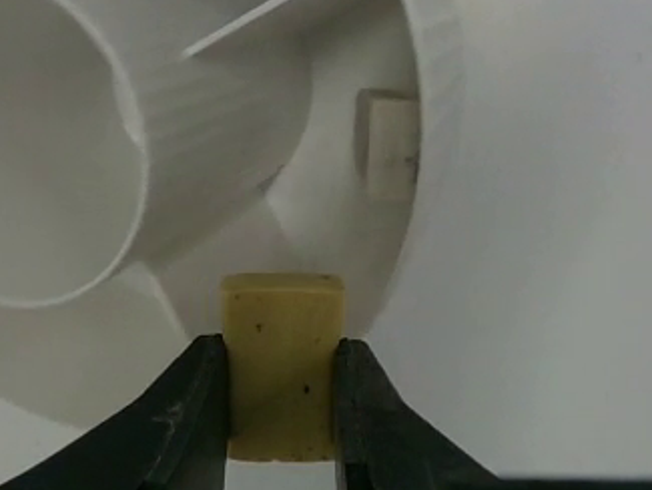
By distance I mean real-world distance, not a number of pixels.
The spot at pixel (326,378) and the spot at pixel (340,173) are 11.3 centimeters apart.
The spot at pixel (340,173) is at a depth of 24.2 centimeters.
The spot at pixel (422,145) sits 22.0 centimeters from the camera.
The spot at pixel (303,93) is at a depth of 22.8 centimeters.
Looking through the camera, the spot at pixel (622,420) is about 24.3 centimeters away.
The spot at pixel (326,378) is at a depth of 14.0 centimeters.
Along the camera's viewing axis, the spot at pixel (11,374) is 18.7 centimeters out.
